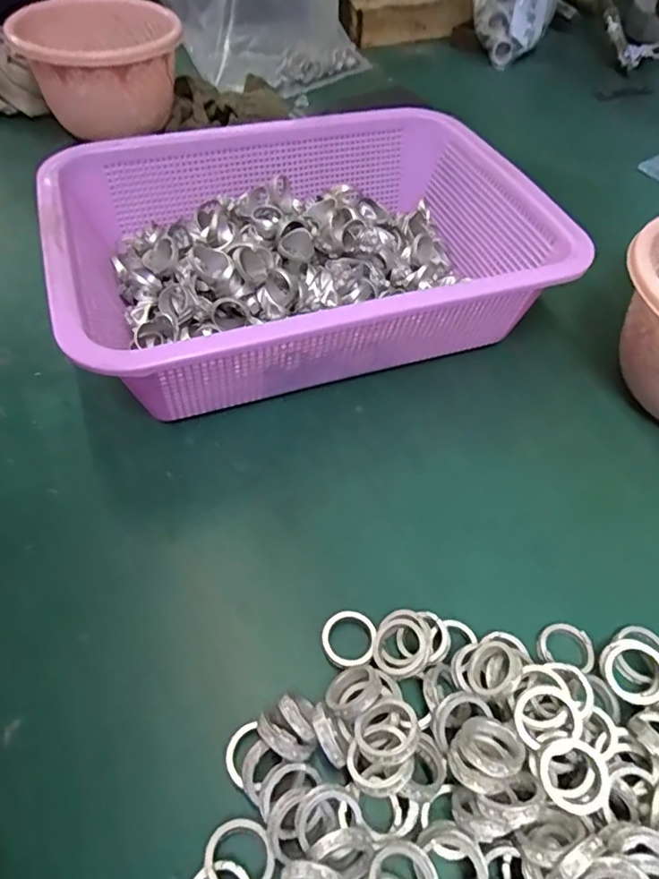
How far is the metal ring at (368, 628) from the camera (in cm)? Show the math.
Opposite edges: (348, 610), (348, 668)
Actual span ≈ 2.7 cm
Span in pixels = 668 - 610 = 58 px
Focal length ≈ 570 px
Depth = focal length · actual span / span in pixels = 570 · 2.7 / 58 = 26.5 cm
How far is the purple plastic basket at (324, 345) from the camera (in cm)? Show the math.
Opposite edges: (48, 314), (593, 244)
Actual span ≈ 37.0 cm
Span in pixels = √((593 - 48)² + (314 - 244)²) = 549 px
Depth = focal length · actual span / span in pixels = 570 · 37.0 / 549 = 38.4 cm
